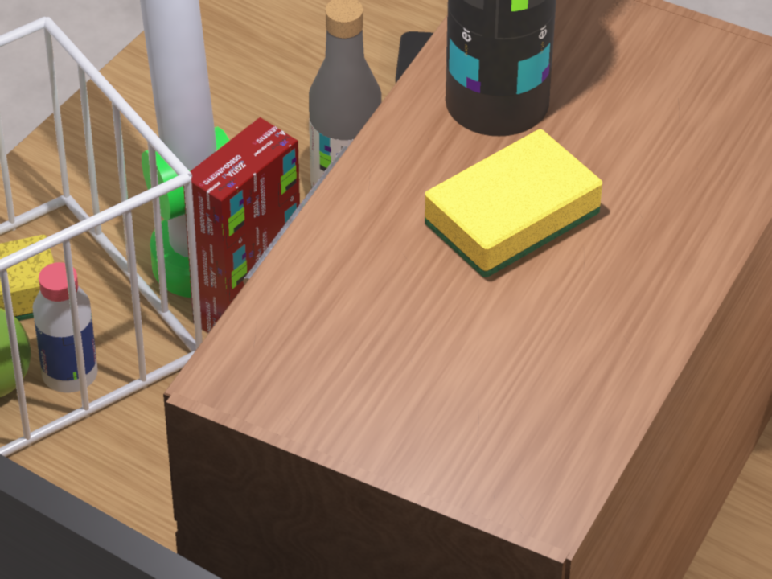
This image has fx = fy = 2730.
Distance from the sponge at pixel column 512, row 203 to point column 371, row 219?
The distance is about 0.10 m.

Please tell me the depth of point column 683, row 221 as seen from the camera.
Somewhere near 1.91 m.

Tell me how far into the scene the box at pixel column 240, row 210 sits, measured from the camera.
Roughly 2.14 m.

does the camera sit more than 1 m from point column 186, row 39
yep

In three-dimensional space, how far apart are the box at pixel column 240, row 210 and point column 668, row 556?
It comes to 0.44 m.

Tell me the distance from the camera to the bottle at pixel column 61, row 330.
Somewhere near 2.15 m.

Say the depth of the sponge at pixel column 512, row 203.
Its depth is about 1.87 m.

